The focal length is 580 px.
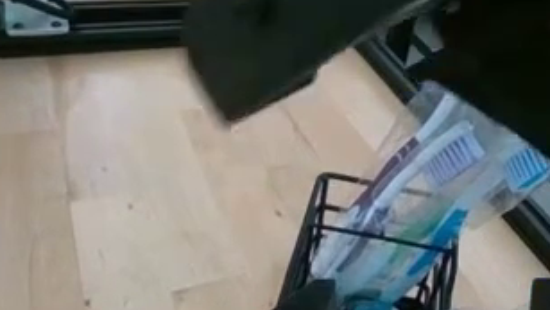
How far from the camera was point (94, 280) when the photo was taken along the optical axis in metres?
0.370

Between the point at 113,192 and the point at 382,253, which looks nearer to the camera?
the point at 382,253

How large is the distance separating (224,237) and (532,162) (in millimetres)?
249

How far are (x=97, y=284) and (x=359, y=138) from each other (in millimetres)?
247

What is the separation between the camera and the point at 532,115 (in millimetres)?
140

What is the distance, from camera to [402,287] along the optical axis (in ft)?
0.966

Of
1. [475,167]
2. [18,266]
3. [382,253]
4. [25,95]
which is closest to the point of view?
[475,167]

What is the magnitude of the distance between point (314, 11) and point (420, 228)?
0.194 m

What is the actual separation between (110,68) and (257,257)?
0.269m

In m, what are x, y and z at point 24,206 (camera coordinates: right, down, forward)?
(-0.165, 0.036, 0.419)

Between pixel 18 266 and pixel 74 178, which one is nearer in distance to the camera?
pixel 18 266

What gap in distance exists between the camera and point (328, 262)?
29.2 cm

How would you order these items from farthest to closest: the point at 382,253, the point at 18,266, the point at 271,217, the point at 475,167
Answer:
1. the point at 271,217
2. the point at 18,266
3. the point at 382,253
4. the point at 475,167

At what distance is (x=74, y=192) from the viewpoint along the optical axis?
1.421 feet

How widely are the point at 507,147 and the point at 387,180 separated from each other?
0.230 feet

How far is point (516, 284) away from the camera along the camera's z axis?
1.239 ft

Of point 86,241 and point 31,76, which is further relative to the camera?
point 31,76

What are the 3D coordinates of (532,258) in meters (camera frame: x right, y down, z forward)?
(0.190, 0.076, 0.398)

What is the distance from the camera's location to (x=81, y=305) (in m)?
0.354

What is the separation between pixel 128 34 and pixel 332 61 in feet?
0.656

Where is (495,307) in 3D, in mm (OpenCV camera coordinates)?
(147, 101, 361)

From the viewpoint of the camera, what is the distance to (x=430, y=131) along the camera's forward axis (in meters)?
0.234

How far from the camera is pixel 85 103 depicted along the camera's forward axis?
0.522m
